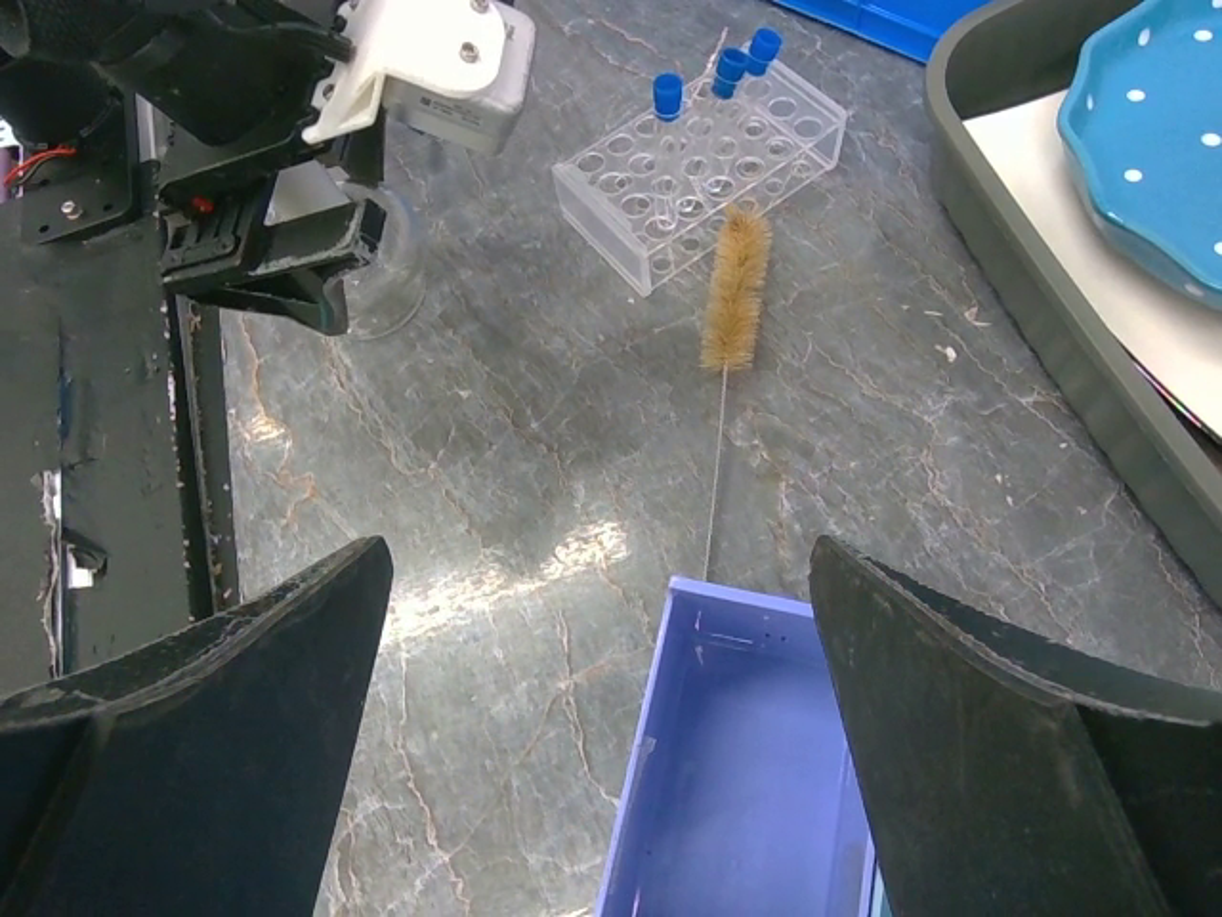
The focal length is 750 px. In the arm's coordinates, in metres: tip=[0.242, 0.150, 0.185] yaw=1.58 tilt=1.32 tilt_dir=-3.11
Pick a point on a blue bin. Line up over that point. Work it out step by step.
Blue bin: at (739, 820)
Going straight down, the gripper lands at: (643, 694)
Gap right in the image ≈ 0.036 m
Gap up in the image ≈ -0.047 m
Image right, in the arm's axes = (cos(yaw), sin(yaw)) = (cos(1.58), sin(1.58)) = (-0.009, 1.000)
Image up, in the arm's axes = (-sin(yaw), cos(yaw)) = (-1.000, -0.009)
Move = gap right × image right + gap up × image up = 0.036 × (-0.009, 1.000) + (-0.047) × (-1.000, -0.009) = (0.047, 0.036) m
New position = tip + move = (0.242, 0.150) + (0.047, 0.036) = (0.289, 0.186) m
Distance to move = √(0.047² + 0.036²) = 0.059 m
Lined up before moving (within 0.02 m)? 0.059 ≥ 0.02, so no
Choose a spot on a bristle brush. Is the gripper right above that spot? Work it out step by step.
Bristle brush: at (745, 239)
Going straight down, the gripper lands at: (643, 694)
Gap right in the image ≈ 0.057 m
Gap up in the image ≈ 0.207 m
Image right, in the arm's axes = (cos(yaw), sin(yaw)) = (cos(1.58), sin(1.58)) = (-0.009, 1.000)
Image up, in the arm's axes = (-sin(yaw), cos(yaw)) = (-1.000, -0.009)
Move = gap right × image right + gap up × image up = 0.057 × (-0.009, 1.000) + 0.207 × (-1.000, -0.009) = (-0.208, 0.055) m
New position = tip + move = (0.242, 0.150) + (-0.208, 0.055) = (0.034, 0.205) m
Distance to move = √((-0.208)² + 0.055²) = 0.215 m
Lined up (within 0.02 m)? 0.215 ≥ 0.02, so no
